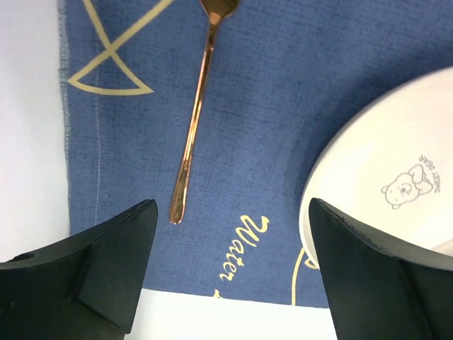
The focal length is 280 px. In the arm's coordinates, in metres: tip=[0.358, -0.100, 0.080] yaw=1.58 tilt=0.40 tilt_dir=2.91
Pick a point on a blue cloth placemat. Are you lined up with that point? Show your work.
Blue cloth placemat: at (299, 64)
Going straight down, the gripper lands at: (224, 157)
Error right in the image ~ 0.049 m
Error up in the image ~ 0.064 m
Image right, in the arm's axes = (cos(yaw), sin(yaw)) = (cos(1.58), sin(1.58)) = (-0.009, 1.000)
Image up, in the arm's axes = (-sin(yaw), cos(yaw)) = (-1.000, -0.009)
Move = error right * image right + error up * image up = 0.049 * (-0.009, 1.000) + 0.064 * (-1.000, -0.009) = (-0.064, 0.048) m
Target = tip + move = (0.358, -0.100) + (-0.064, 0.048) = (0.294, -0.052) m
Distance to move = sqrt((-0.064)**2 + 0.048**2) = 0.080 m
Lined up (within 0.02 m)? 0.080 >= 0.02, so no
